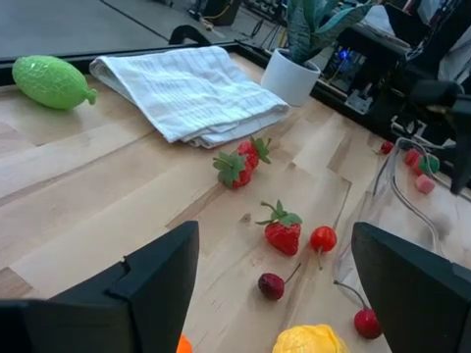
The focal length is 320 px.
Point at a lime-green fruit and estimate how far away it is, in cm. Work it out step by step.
Location: (47, 78)
Edges: (44, 104), (63, 60)
Size in the image = sqrt((63 - 44)^2 + (104 - 60)^2) = 48 px
True size ≈ 4.7 cm
Distance = focal length * true size / size in the image = 320 * 4.7 / 48 = 31.3 cm
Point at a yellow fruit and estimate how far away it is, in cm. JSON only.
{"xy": [302, 338], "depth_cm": 19.1}
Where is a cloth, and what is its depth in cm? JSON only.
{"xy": [202, 103], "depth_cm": 40.9}
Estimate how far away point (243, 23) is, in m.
2.88
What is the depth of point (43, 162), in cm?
24.0
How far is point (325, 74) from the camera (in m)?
0.75
